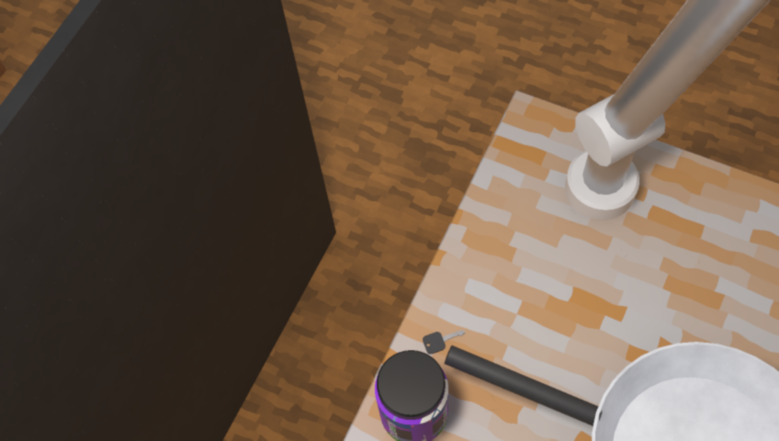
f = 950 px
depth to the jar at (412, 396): 0.939 m.
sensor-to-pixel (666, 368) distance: 1.035 m.
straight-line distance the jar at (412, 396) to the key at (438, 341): 0.150 m.
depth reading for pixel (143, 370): 1.355 m.
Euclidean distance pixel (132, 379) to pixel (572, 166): 0.678 m.
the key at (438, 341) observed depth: 1.080 m.
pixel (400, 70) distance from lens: 2.164 m.
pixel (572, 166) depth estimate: 1.135 m.
